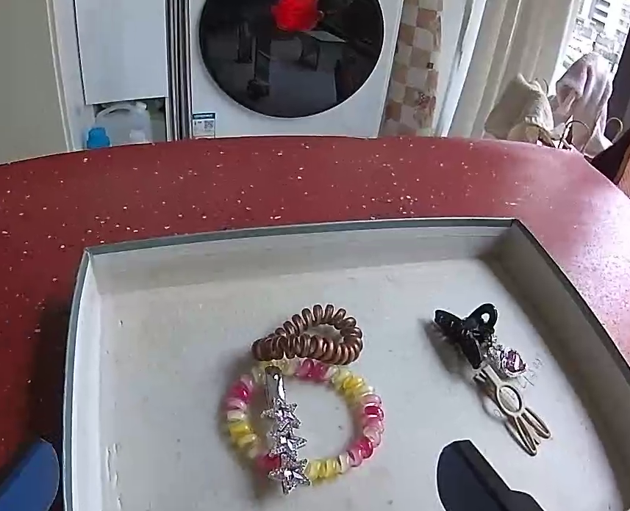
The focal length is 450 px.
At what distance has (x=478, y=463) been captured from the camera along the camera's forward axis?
0.094m

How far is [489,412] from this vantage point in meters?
0.219

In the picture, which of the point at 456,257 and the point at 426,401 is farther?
the point at 456,257

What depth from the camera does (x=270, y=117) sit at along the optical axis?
1.242 m

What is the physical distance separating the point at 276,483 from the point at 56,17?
2.969ft

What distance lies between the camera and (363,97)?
1.284 metres

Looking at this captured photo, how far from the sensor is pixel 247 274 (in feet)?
0.873

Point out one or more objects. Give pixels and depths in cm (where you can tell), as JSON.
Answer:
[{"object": "shallow white tray", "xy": [87, 397], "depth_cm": 18.2}, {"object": "silver star hair clip", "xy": [284, 441], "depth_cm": 18.8}, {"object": "brown spiral hair tie", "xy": [306, 335]}, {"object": "cream hair clip", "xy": [512, 412], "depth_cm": 22.0}]

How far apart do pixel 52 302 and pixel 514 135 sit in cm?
89.5

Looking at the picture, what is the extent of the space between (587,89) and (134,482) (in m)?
1.011

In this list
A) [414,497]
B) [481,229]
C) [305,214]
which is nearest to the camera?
[414,497]

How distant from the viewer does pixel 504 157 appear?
48.2 cm

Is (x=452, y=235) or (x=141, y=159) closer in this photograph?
(x=452, y=235)

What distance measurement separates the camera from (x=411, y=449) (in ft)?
0.647

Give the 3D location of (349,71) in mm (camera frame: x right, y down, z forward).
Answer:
(111, -523, 1217)

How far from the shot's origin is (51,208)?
30.7 cm

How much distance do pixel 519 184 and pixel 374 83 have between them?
927 millimetres

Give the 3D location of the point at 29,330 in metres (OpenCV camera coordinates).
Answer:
(-0.162, 0.040, 0.219)
